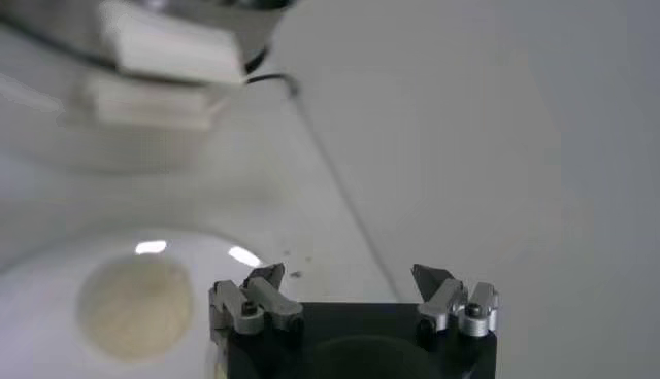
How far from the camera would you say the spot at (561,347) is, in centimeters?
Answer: 35.5 cm
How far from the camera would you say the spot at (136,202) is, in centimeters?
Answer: 29.2 cm
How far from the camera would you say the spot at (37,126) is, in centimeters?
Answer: 29.8 cm
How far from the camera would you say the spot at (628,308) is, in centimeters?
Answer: 31.1 cm
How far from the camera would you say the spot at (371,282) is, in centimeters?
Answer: 44.0 cm
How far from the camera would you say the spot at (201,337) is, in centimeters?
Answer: 29.8 cm
